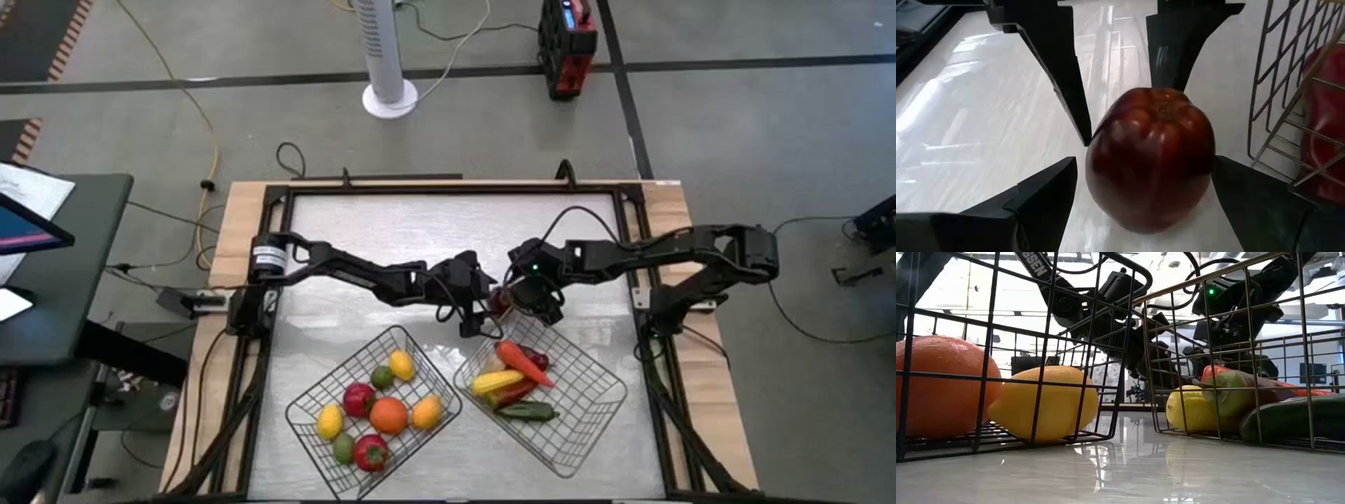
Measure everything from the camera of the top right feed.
Would you mind estimating how wide the tomato @ 1152,161 is? (in mm) Number only.
Answer: 62
